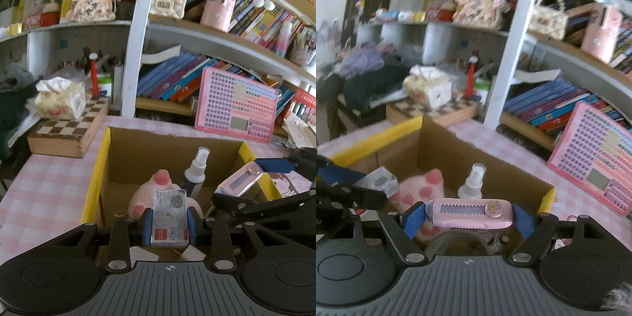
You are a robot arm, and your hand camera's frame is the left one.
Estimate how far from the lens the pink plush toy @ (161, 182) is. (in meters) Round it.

roughly 0.25 meters

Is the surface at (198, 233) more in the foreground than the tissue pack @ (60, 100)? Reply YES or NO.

YES

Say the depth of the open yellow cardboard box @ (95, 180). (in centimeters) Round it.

roughly 18 centimeters

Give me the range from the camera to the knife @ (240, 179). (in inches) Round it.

roughly 7 inches

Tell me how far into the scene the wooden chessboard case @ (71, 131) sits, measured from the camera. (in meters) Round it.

roughly 0.37 meters

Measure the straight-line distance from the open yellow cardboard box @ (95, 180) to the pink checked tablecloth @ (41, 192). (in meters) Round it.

roughly 0.19 meters

